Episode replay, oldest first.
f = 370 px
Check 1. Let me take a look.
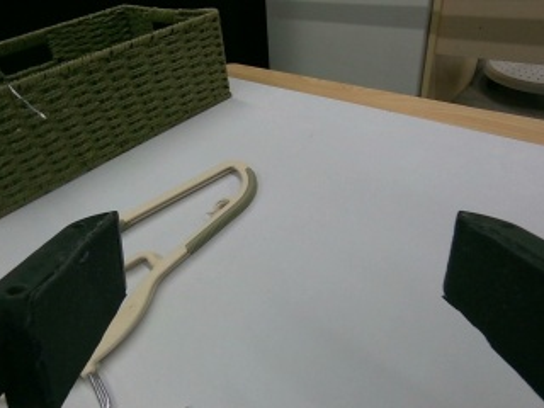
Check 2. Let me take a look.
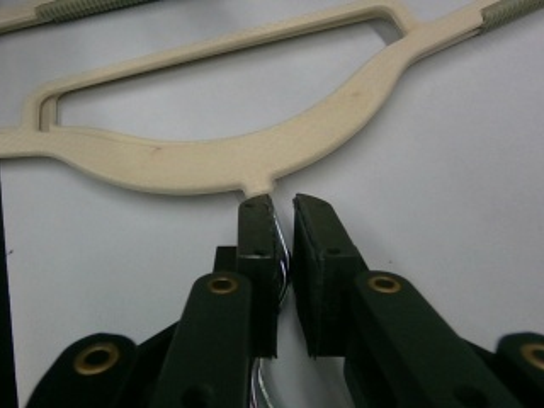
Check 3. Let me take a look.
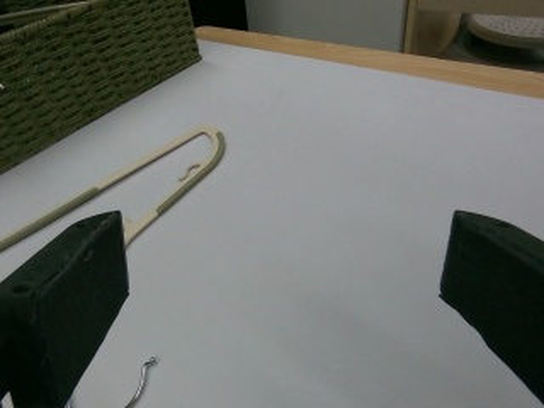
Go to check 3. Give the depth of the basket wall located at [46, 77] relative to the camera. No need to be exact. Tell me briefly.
39 centimeters.

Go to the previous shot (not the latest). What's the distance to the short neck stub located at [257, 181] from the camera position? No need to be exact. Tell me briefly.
11 centimeters from the camera.

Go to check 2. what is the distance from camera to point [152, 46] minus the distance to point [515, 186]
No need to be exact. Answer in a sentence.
Point [152, 46] sits 4 centimeters further back.

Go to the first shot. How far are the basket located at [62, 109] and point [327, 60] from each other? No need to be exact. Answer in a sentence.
I'd say 143 centimeters.

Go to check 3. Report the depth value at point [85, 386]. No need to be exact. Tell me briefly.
21 centimeters, roughly.

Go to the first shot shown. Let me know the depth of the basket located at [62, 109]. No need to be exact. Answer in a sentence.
It's roughly 38 centimeters from the lens.

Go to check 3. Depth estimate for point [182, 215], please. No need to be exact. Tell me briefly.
Maybe 30 centimeters.

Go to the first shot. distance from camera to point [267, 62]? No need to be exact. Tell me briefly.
About 157 centimeters.

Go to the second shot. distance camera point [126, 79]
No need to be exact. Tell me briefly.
Maybe 15 centimeters.

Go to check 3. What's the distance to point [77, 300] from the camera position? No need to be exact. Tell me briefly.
7 centimeters.

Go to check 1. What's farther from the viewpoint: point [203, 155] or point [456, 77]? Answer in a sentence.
The farther one is point [456, 77].

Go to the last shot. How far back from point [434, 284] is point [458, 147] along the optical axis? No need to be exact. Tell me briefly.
Roughly 9 centimeters farther from the camera.

